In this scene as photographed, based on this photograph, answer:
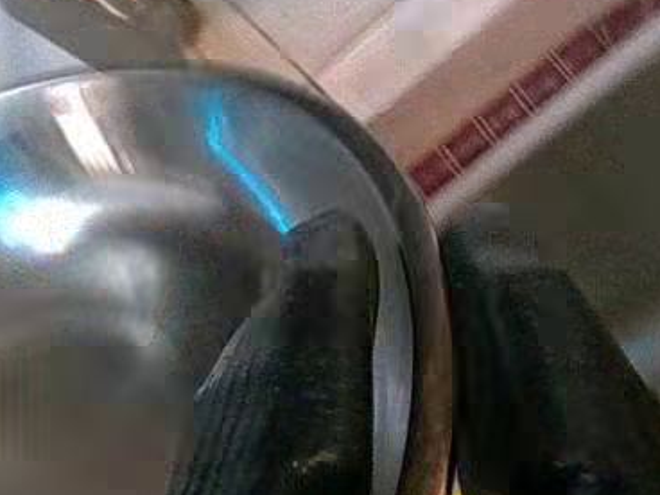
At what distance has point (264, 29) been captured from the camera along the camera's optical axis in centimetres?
34.0

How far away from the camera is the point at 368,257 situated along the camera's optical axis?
8.6 cm

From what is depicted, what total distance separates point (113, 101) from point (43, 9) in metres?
0.11

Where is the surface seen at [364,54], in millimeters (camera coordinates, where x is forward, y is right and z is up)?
(349, 17, 95)

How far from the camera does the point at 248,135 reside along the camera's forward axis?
0.14 meters

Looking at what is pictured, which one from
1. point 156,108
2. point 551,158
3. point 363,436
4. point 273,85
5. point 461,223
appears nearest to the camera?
point 363,436

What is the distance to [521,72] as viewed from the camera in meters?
0.29

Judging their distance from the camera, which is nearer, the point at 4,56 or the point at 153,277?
the point at 153,277

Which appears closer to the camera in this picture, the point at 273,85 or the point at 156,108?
the point at 273,85

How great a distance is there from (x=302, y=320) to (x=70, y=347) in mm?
118

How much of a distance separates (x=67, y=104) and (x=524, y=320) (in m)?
0.13

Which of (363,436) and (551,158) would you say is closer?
(363,436)

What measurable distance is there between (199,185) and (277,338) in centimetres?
9.7

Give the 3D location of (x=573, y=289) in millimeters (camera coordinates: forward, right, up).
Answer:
(75, 25, -4)

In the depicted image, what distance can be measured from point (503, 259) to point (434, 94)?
0.27 m

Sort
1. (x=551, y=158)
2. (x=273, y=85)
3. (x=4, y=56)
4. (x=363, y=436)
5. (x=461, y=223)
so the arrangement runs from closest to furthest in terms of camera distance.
(x=363, y=436) → (x=461, y=223) → (x=273, y=85) → (x=551, y=158) → (x=4, y=56)

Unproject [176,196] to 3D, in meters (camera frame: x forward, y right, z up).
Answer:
(0.166, -0.035, 0.012)

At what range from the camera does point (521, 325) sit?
6.9 centimetres

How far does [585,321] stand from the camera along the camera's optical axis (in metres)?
0.07

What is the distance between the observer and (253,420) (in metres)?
0.06

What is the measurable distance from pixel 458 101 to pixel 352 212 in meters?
0.21

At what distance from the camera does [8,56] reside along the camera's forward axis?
0.33 meters

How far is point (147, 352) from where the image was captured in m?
0.17
